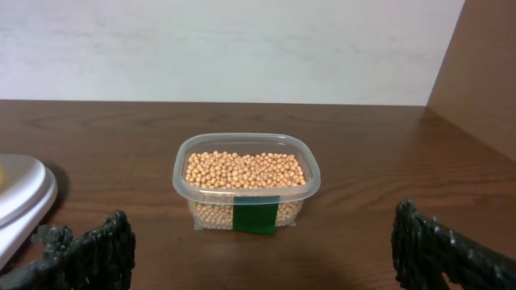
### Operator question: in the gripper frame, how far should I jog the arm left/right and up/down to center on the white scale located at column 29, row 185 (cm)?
Move 25.3 centimeters left and 9.1 centimeters down.

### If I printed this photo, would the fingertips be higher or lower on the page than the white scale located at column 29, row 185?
The fingertips are lower in the photo.

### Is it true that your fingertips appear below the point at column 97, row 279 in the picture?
No.

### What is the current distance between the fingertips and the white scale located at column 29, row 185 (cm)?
31.8 centimeters away.

